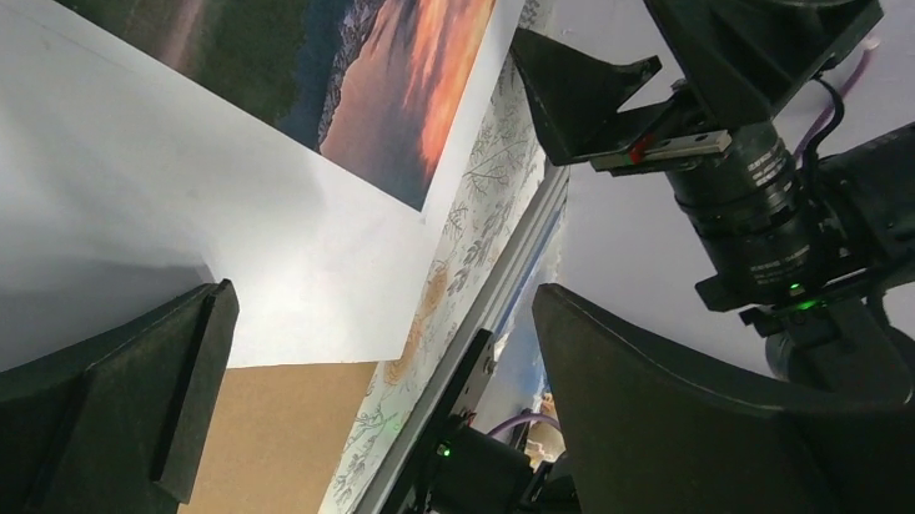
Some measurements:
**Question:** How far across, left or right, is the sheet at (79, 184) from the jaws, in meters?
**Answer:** 0.060 meters left

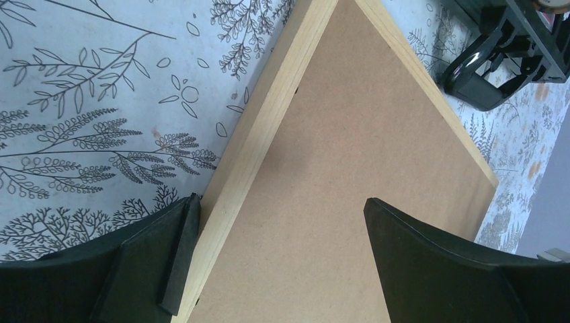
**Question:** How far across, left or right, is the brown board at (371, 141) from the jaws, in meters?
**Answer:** 0.069 meters right

